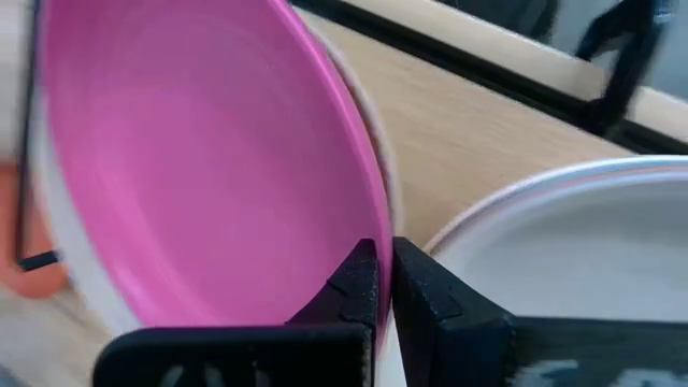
Work out how far the spot at pixel (403, 240) is from the camera's viewpoint. Answer in m.
0.103

quick check: the spot at pixel (603, 79) or the spot at pixel (303, 316) closer to cam?
spot at pixel (303, 316)

Say the depth of the spot at pixel (204, 45). Answer in m.
0.126

Tell me which of the spot at pixel (139, 191) and the spot at pixel (416, 269) sits nearer to the lens.
spot at pixel (416, 269)

How far is the spot at pixel (15, 307) from where the picture was taken, in m?
0.556

